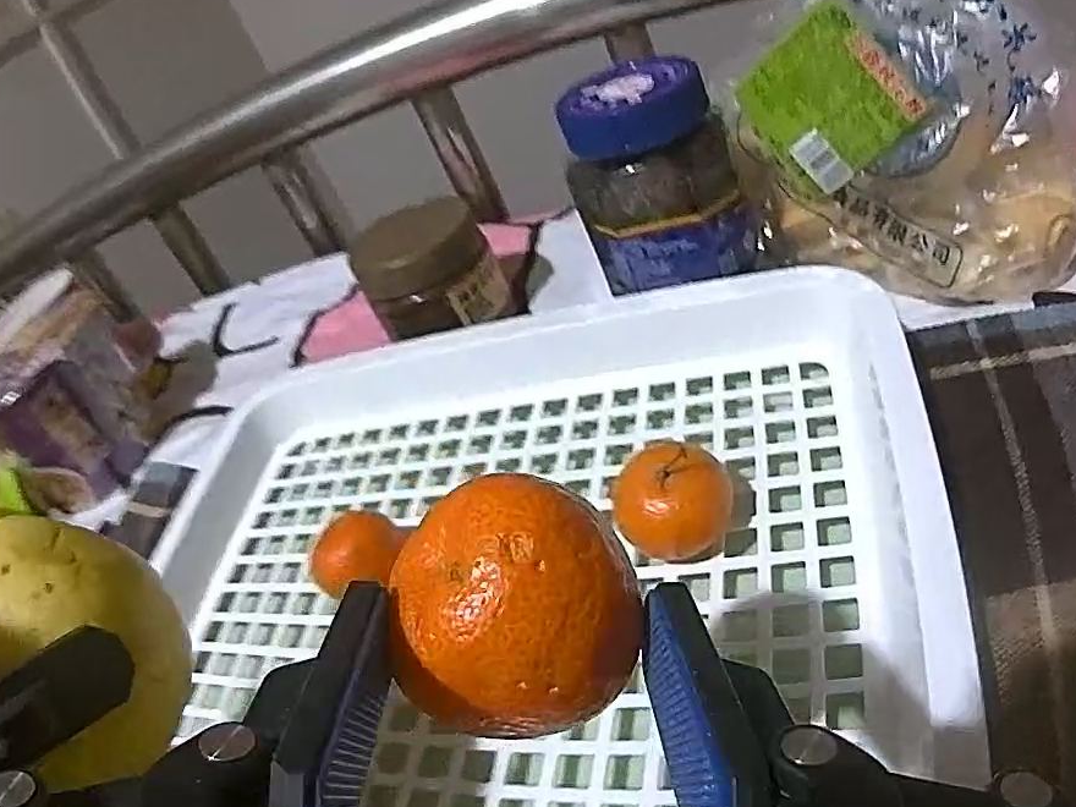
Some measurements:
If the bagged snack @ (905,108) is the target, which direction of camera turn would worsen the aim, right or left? Left
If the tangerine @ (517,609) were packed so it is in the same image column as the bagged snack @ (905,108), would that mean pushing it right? Yes
